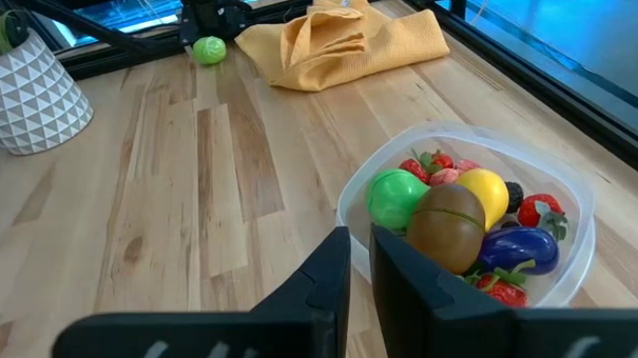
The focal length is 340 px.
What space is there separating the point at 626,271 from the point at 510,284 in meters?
0.105

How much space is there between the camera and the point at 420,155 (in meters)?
0.318

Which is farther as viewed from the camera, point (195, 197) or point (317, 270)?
point (195, 197)

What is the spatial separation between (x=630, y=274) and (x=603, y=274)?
0.018 metres

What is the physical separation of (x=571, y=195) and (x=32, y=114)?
612 mm

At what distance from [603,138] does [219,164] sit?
41.0 centimetres

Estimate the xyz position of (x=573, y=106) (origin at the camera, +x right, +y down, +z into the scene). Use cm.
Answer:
(27.1, -7.7, 35.5)

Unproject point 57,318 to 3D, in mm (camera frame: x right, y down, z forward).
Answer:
(-227, 122, 304)

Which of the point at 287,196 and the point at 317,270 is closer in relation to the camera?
the point at 317,270

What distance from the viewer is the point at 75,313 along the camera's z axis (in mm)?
304

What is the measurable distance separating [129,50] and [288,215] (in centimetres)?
51.0

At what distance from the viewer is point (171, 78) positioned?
1.951 ft

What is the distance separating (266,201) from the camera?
35.7 cm

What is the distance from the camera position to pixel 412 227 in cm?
24.0

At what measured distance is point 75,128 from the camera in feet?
1.676

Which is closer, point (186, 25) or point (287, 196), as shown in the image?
point (287, 196)

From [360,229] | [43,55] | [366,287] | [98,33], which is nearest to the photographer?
[366,287]

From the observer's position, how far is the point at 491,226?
264 millimetres

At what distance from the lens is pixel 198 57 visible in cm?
59.5

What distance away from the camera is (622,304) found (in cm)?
23.1

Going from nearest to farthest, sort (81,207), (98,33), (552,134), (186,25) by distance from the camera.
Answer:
(552,134)
(81,207)
(98,33)
(186,25)

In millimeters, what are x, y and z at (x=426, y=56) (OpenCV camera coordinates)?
(155, -176, 490)

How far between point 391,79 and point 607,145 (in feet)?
0.855
